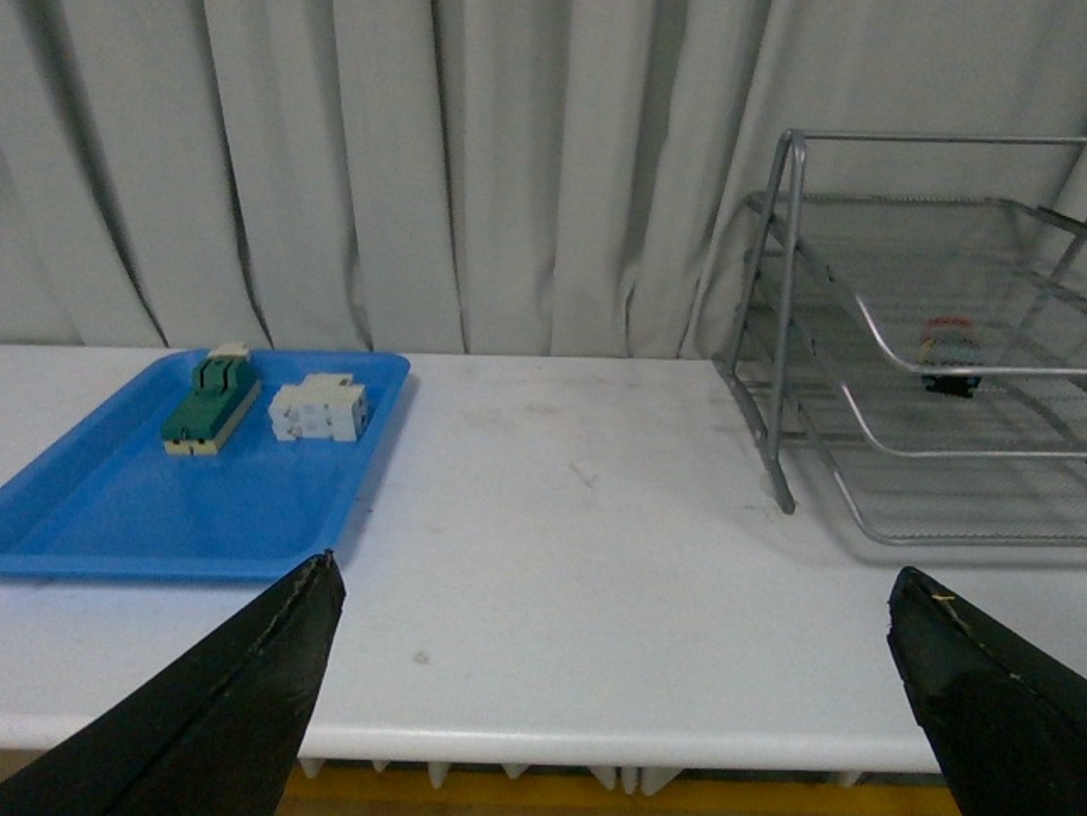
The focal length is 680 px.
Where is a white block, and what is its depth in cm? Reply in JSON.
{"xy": [320, 410], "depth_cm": 58.7}
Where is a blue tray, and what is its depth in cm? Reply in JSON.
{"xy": [155, 492], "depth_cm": 54.3}
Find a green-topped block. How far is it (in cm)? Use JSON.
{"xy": [211, 402], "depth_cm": 60.7}
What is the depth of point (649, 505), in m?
0.54
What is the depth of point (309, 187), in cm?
64.1
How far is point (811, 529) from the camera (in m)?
0.52
